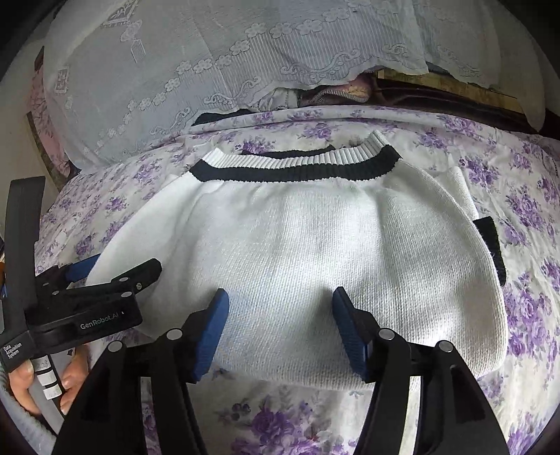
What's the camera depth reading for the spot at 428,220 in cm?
I'd estimate 13.9 centimeters.

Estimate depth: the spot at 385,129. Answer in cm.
Somewhere near 23.3 centimeters.

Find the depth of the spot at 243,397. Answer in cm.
About 8.5 centimeters from the camera.

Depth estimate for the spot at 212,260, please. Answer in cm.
14.5 centimeters from the camera.

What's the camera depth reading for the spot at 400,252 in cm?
Approximately 12.9 centimeters.

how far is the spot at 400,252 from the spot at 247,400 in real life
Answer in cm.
It's about 12.9 centimeters.

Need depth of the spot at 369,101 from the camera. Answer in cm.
Its depth is about 38.3 centimeters.

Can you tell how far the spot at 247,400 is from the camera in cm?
I'd estimate 8.4 centimeters.

